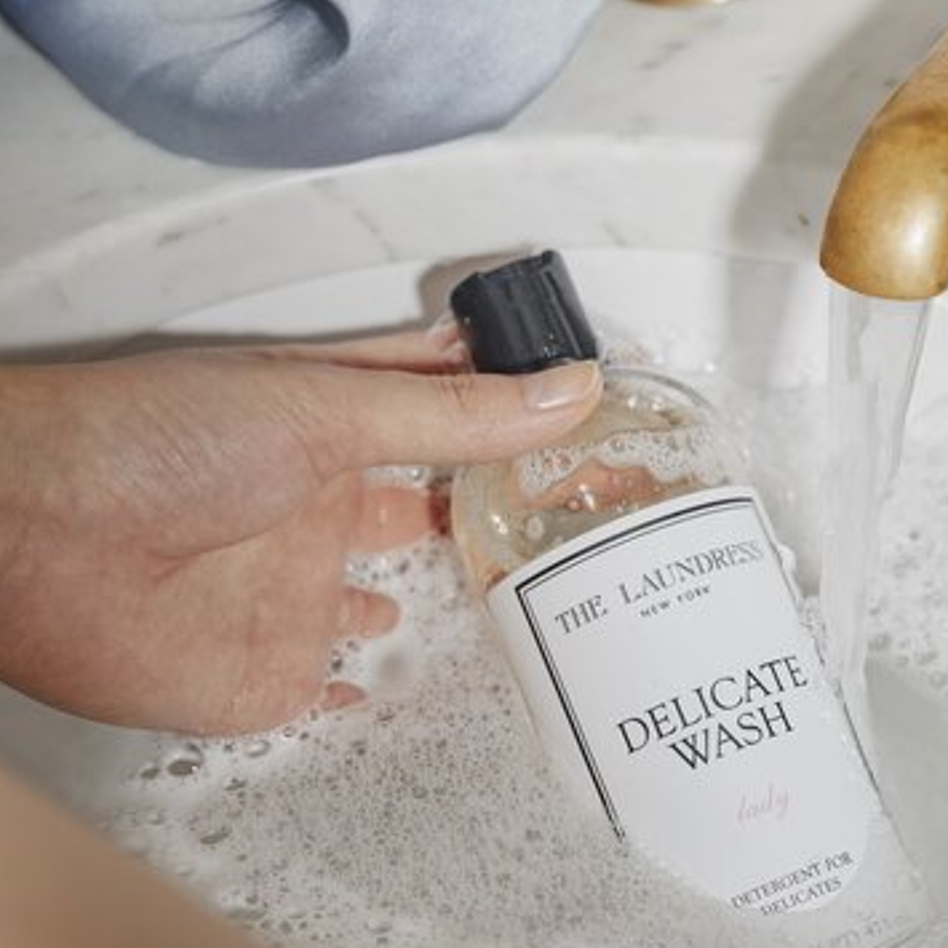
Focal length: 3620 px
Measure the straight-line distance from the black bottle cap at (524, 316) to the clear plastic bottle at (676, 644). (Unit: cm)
~8.1 cm
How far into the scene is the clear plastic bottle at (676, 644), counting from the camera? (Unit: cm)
About 71.8 cm.
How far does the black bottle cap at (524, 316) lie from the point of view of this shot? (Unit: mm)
It's roughly 754 mm from the lens.
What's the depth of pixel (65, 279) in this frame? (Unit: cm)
It's roughly 83.2 cm from the lens.
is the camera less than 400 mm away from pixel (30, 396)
No
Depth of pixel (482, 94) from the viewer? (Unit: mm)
It's 836 mm away.
